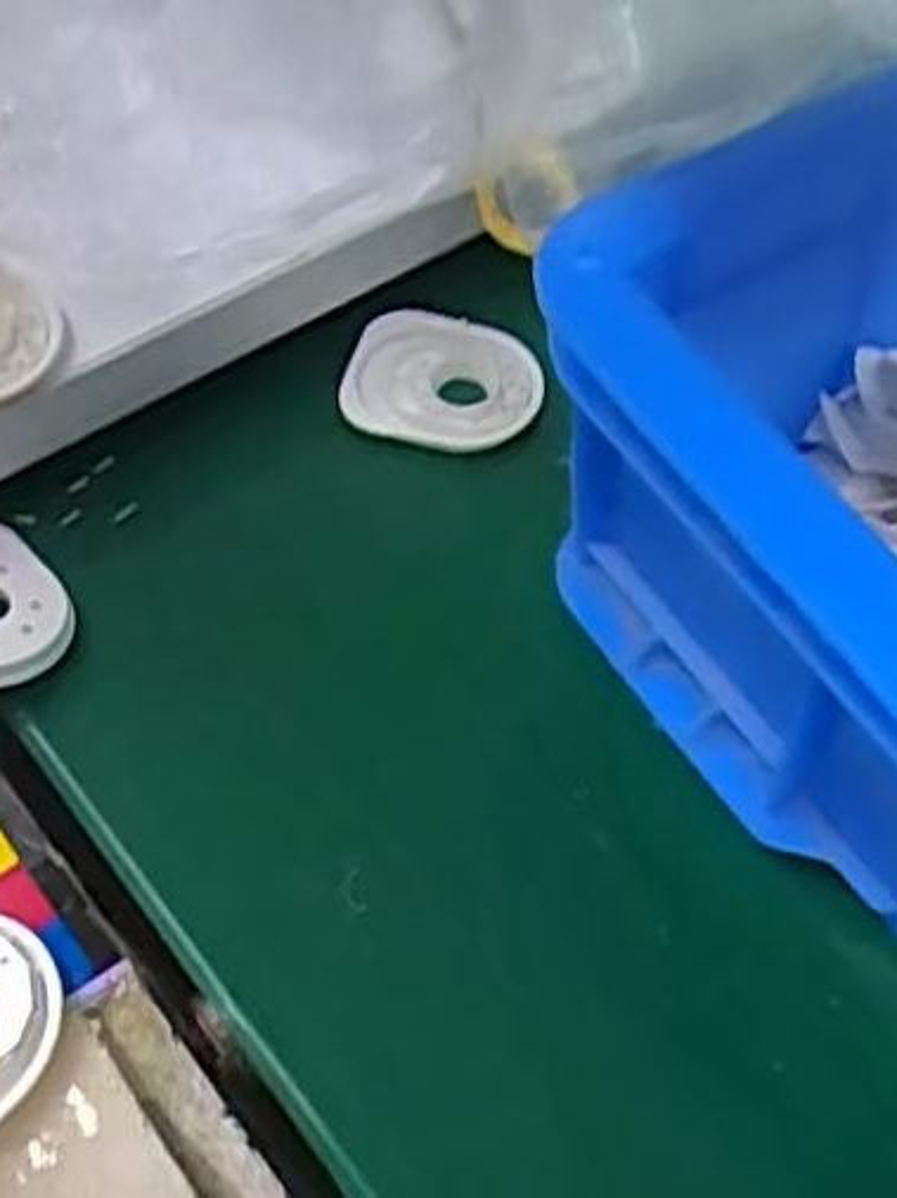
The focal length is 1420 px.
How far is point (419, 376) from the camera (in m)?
0.418
